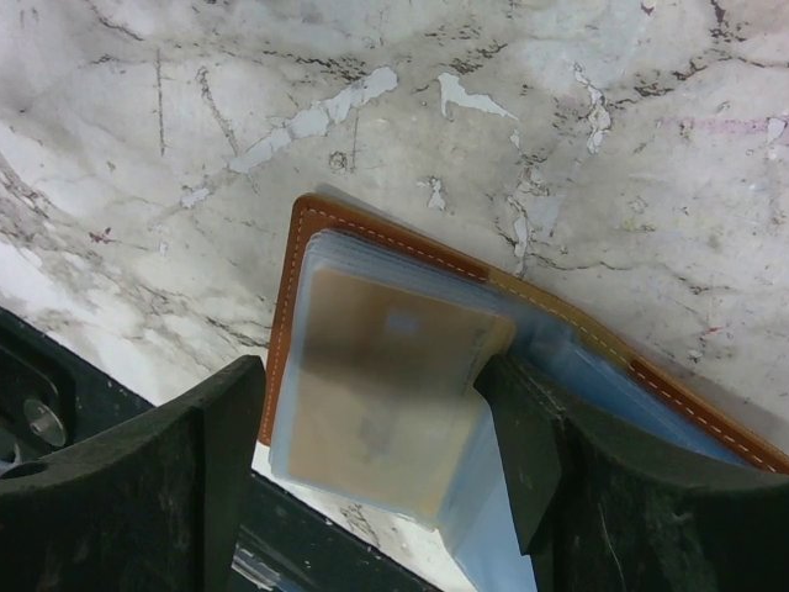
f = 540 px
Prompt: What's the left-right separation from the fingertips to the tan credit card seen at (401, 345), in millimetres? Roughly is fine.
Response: 6 right

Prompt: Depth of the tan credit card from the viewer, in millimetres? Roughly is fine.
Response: 147

